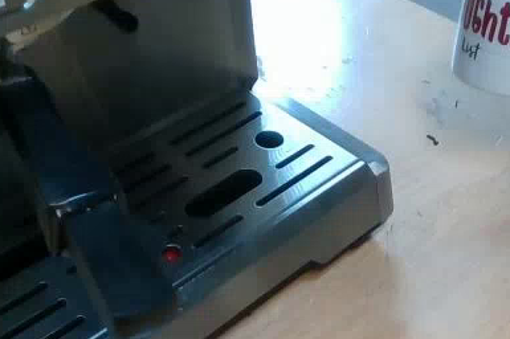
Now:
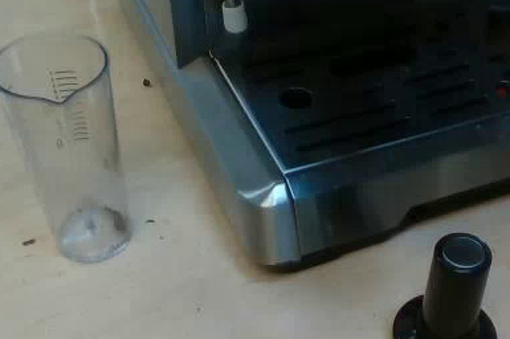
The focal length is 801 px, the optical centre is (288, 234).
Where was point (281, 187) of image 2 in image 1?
out of view
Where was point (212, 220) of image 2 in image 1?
out of view
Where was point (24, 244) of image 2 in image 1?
out of view
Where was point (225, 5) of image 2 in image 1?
out of view
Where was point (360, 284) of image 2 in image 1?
out of view
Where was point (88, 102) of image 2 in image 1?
out of view
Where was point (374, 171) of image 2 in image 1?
out of view
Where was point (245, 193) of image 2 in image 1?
out of view
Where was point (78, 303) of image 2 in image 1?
out of view
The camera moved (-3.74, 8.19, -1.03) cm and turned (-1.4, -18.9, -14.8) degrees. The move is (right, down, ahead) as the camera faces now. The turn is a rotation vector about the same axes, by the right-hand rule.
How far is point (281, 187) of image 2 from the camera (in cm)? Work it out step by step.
Same point in image 1: out of view, so can't triangulate
Depth by eye ≈ 38.8 cm
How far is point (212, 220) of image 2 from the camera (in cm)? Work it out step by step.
Same point in image 1: out of view, so can't triangulate
Depth by eye ≈ 44.9 cm
